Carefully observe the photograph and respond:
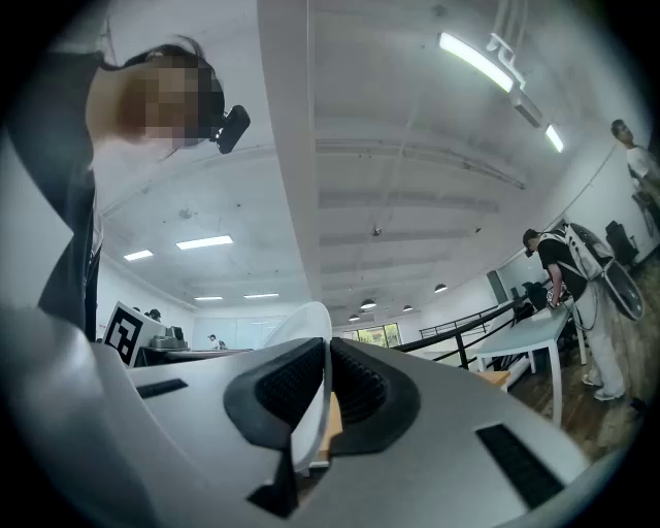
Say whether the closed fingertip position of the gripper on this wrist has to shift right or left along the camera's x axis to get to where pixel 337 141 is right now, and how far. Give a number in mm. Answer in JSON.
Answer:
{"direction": "right", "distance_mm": 165}

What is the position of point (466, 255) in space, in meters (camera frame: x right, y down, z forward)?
(5.670, -0.304, 5.077)

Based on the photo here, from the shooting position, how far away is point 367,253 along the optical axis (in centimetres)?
511.0

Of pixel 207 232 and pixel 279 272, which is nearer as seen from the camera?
pixel 207 232

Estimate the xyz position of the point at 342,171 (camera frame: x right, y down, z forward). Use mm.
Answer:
(295, -1633, 2563)

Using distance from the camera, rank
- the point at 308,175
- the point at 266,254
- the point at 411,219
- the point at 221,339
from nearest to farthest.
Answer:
1. the point at 308,175
2. the point at 411,219
3. the point at 266,254
4. the point at 221,339

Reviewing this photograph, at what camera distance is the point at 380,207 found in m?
3.224

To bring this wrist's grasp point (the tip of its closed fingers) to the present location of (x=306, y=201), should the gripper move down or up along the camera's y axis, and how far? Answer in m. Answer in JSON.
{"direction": "up", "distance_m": 0.564}

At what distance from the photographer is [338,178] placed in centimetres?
269.4

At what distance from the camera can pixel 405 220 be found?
12.895 feet

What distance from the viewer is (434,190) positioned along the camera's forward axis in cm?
298.8

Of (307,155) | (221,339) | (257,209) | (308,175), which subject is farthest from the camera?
(221,339)

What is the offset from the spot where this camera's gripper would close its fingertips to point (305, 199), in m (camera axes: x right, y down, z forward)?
(-0.163, -0.575, 1.125)

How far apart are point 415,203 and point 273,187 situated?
10.079ft

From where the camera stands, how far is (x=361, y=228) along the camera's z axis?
405.2cm

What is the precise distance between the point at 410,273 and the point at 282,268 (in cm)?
558.6

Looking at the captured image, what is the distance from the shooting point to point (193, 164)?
1.737 m

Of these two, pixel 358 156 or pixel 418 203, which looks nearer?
pixel 358 156

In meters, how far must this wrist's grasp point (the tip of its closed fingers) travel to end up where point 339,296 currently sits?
7.918

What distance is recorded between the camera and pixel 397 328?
26.695ft

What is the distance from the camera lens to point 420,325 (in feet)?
26.047

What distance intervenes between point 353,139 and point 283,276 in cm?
513.8

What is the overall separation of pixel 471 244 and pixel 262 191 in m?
7.232

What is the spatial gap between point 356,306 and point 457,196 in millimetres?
7077

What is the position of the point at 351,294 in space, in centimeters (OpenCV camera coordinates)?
(123.9, 159.0, 768.7)

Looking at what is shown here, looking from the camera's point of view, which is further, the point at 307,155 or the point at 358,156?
the point at 358,156

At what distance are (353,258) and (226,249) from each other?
4028 millimetres
